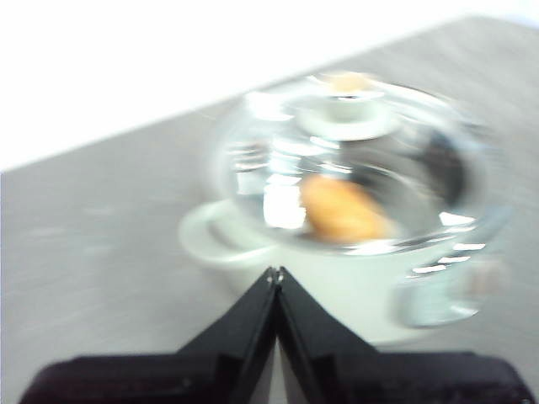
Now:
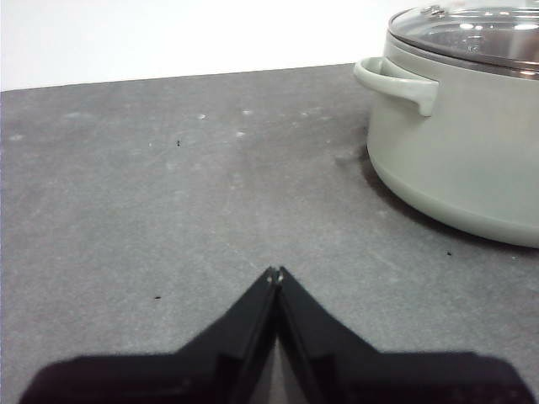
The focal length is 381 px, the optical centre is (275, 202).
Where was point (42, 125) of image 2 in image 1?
out of view
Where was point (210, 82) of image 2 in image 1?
[62, 175]
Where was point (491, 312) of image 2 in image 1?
out of view
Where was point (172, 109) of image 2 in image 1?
[25, 231]
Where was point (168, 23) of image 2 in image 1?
out of view
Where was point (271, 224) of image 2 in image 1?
hidden
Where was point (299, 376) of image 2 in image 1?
on the gripper
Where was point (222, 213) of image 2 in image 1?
hidden
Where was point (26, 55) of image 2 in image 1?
out of view
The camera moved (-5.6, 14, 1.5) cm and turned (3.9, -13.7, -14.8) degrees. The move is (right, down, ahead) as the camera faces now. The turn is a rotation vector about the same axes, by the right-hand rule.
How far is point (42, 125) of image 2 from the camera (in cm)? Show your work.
In image 1: out of view, so can't triangulate
Depth ~ 52.1 cm
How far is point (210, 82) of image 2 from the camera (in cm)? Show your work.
In image 1: (62, 175)
Lens distortion: small
Without the rotation = (62, 175) rotated by (-3.9, 13.7, 14.8) degrees = (178, 165)
Shift in y = 165 - 82 = 83 px
Pixels from centre = 165 - 202 = -37 px
Depth = (focal length * move down - pixels from centre * move ahead) / shift = (381 * 14 - (-37) * 1.5) / 83 = (5334 - (-55.5)) / 83 = 5389.5 / 83 = 64.9 cm
